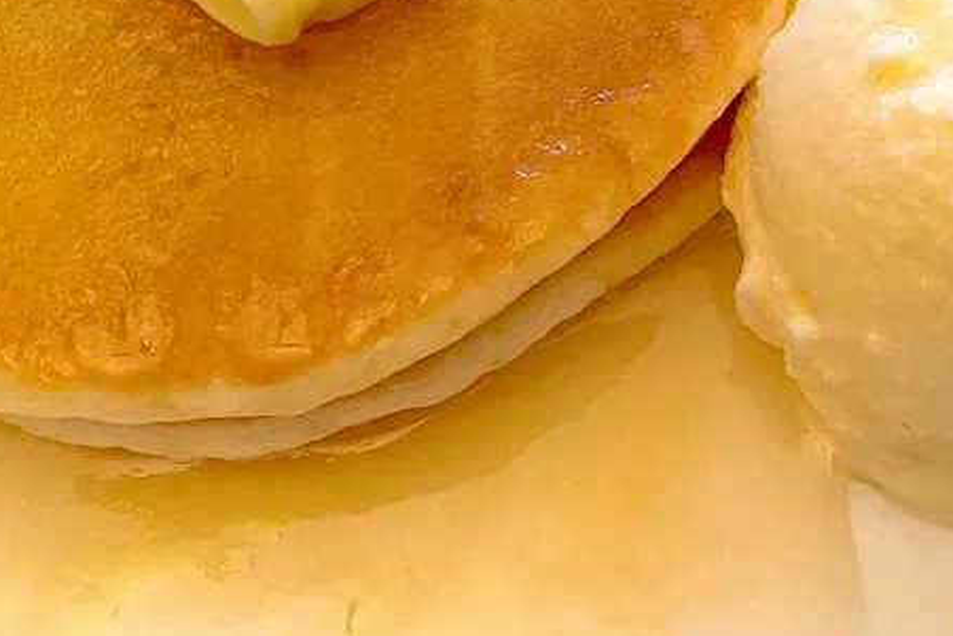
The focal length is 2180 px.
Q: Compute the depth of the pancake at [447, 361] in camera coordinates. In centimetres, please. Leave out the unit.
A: 18.6
